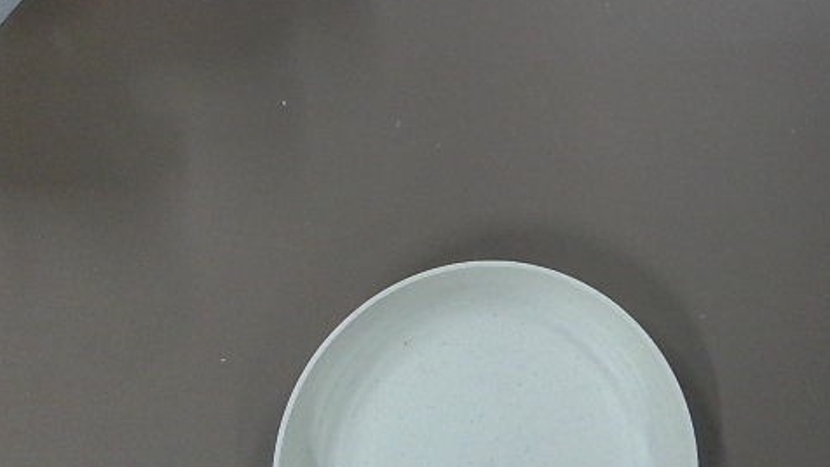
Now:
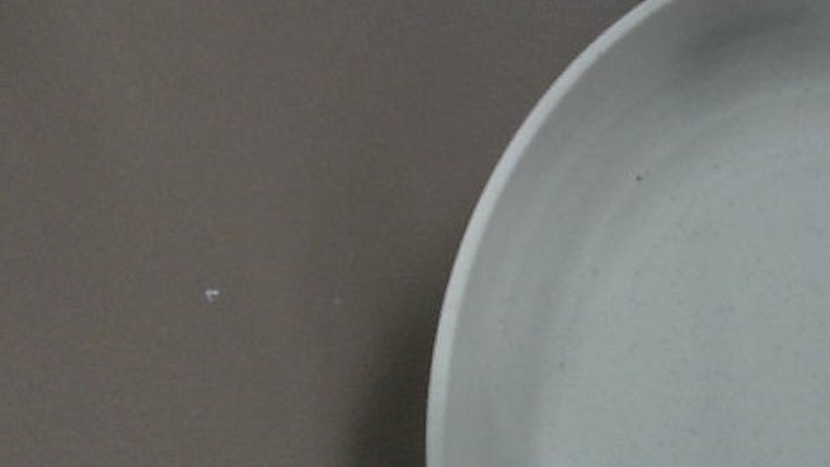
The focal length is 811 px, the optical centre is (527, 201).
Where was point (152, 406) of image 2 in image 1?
[194, 396]
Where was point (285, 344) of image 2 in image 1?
[248, 382]
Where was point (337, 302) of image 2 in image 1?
[272, 370]
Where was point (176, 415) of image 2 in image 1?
[202, 402]
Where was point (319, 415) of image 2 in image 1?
[256, 414]
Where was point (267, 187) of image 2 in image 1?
[255, 317]
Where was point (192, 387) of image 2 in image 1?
[210, 392]
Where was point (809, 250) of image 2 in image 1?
[479, 388]
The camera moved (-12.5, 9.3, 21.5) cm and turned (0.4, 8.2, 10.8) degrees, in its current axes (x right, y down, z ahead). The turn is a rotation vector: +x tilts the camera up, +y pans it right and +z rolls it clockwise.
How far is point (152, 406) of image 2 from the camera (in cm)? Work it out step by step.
Same point in image 1: (194, 396)
Lens distortion: small
Corrected for the turn = (194, 396) rotated by (-0.4, -8.2, -10.8) degrees = (96, 490)
Parallax in y = 490 - 406 = 84 px
Pixels from centre = 490 - 201 = 289 px
Depth = (focal length × move down - pixels from centre × move ahead) / parallax = (811 × 9.3 - 289 × 21.5) / 84 = (7542.3 - 6213.5) / 84 = 1328.8 / 84 = 15.8 cm
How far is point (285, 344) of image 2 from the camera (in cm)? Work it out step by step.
Same point in image 1: (248, 382)
Lens distortion: small
Corrected for the turn = (248, 382) rotated by (-0.4, -8.2, -10.8) degrees = (154, 462)
Parallax in x = 154 - 285 = -131 px
Pixels from centre = 154 - 527 = -373 px
Depth = (focal length × move right - pixels from centre × move ahead) / parallax = (811 × (-12.5) - (-373) × 21.5) / (-131) = (-10137.5 - (-8019.5)) / (-131) = -2118 / (-131) = 16.2 cm
